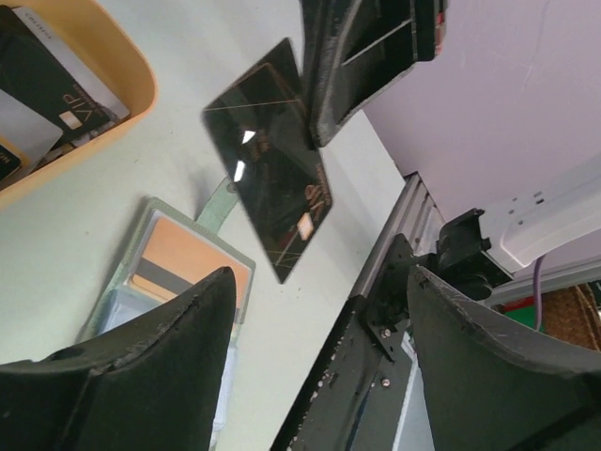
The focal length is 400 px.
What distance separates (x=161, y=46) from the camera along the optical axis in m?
0.370

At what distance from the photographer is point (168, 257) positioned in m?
0.285

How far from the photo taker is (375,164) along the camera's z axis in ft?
2.082

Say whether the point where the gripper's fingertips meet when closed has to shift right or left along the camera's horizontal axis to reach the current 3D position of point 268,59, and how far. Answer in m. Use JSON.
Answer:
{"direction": "left", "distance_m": 0.019}

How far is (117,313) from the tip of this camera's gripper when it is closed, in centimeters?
15.4

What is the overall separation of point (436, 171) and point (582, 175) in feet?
1.327

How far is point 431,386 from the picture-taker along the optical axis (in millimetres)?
113

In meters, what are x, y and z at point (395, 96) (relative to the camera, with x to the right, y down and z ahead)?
(0.171, -0.231, 0.713)

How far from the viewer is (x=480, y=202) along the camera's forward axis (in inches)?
29.30

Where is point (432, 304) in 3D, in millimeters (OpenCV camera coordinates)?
(38, 23, 113)

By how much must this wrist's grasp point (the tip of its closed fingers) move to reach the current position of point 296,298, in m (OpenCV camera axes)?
(-0.011, 0.051, 0.234)

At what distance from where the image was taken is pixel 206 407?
11.3cm

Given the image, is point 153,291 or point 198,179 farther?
point 198,179

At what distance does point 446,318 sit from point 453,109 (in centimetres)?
66.6

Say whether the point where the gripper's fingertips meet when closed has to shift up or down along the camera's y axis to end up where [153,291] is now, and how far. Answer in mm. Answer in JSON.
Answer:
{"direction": "down", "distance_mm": 25}

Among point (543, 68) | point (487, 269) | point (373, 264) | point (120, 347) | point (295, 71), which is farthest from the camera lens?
point (543, 68)

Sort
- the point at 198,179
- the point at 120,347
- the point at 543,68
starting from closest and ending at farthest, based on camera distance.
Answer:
the point at 120,347, the point at 198,179, the point at 543,68

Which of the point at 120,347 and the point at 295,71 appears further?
the point at 295,71

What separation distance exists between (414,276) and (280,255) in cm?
5.7

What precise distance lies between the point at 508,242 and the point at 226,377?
0.963 ft

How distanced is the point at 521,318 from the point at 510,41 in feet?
1.706

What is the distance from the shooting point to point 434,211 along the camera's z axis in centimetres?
75.3

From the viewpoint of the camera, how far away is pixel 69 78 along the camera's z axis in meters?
0.271

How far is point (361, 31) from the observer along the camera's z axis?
0.181 meters

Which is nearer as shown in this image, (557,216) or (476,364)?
(476,364)

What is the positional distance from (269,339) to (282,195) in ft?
0.681

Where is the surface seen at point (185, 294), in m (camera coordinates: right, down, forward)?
(-0.033, 0.020, 0.117)
